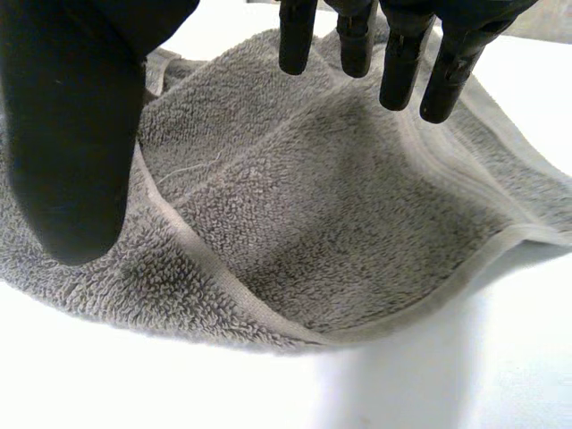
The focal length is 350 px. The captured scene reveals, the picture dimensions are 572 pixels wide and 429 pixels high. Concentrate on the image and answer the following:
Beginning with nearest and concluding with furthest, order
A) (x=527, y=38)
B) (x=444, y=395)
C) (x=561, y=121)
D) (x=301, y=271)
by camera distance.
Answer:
1. (x=444, y=395)
2. (x=301, y=271)
3. (x=561, y=121)
4. (x=527, y=38)

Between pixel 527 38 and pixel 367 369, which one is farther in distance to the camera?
pixel 527 38

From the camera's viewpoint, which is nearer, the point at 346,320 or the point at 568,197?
the point at 346,320

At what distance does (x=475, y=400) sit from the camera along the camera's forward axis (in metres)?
0.11

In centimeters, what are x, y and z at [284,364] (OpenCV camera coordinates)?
(0.1, 5.5, 12.6)

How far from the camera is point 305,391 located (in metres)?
0.12

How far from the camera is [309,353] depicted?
0.419ft

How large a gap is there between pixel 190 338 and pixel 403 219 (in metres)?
0.11

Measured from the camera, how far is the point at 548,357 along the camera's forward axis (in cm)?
12.5

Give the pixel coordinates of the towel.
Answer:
(313,233)

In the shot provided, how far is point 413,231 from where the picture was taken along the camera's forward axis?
0.17 meters

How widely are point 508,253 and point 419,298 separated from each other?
59mm

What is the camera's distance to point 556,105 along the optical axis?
32.0 centimetres

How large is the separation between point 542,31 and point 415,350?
646 mm

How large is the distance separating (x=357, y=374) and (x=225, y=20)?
705 millimetres

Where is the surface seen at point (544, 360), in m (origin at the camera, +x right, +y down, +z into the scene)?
(0.093, 0.053, 0.124)

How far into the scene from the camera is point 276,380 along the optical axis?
0.400 ft

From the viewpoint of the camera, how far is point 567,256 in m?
0.16
